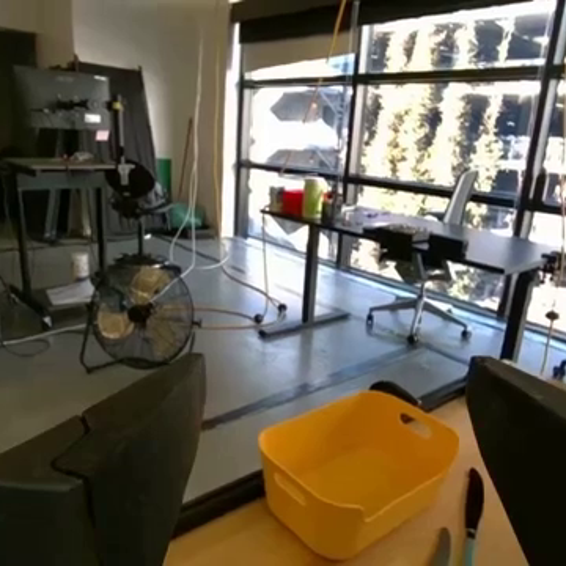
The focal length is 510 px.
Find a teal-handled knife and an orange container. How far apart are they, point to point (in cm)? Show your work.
Teal-handled knife: at (477, 492), depth ≈ 59.3 cm
Orange container: at (357, 458), depth ≈ 63.7 cm
Gap in the image plane ≈ 13.7 cm
Depth gap = 63.7 - 59.3 = 4.4 cm
Straight-line distance = √(gap in the image plane² + depth gap²) = √(13.7² + 4.4²) = 14.4 cm
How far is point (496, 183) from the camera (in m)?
3.494
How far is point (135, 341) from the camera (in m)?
2.500
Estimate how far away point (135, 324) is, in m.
2.491
